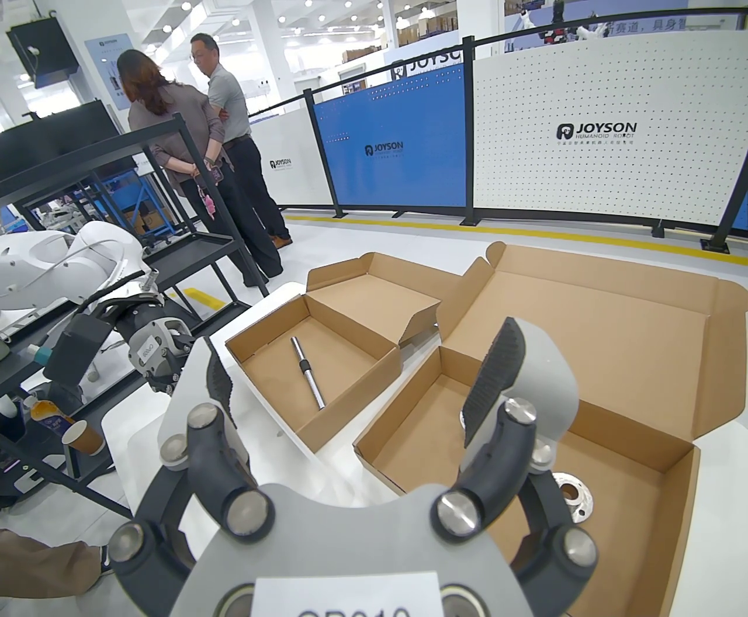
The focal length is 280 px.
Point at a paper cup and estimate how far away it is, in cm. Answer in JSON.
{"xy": [82, 437], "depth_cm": 66.1}
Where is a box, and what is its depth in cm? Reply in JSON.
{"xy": [354, 363], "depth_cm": 53.9}
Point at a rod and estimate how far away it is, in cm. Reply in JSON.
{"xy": [305, 365], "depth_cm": 54.4}
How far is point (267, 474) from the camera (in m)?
0.411
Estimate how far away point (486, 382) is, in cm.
9.5
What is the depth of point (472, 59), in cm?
159.1
